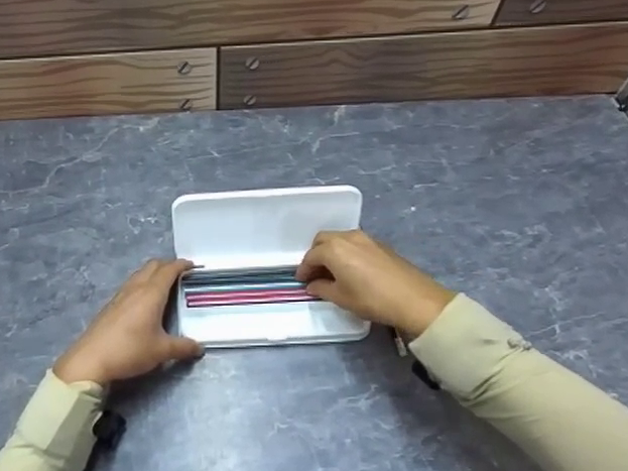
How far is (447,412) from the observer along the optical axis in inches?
23.47

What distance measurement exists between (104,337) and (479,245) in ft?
1.489

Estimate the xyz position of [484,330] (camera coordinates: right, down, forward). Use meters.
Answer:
(0.128, 0.074, 0.487)

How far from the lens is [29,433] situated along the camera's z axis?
0.411 meters

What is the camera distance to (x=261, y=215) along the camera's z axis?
604 millimetres

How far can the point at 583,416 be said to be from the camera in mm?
453

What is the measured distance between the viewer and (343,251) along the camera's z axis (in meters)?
0.547

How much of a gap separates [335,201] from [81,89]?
1.286 ft

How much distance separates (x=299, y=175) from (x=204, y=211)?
0.187 m

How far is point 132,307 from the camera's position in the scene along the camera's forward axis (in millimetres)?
496

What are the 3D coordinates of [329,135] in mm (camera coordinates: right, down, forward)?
(20, -139, 786)

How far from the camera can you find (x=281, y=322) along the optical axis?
600 mm

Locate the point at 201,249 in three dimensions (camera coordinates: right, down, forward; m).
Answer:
(-0.123, 0.017, 0.610)

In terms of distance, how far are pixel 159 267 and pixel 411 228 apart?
31.6 centimetres

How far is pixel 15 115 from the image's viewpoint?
2.353 feet

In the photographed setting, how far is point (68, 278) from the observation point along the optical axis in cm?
60.0
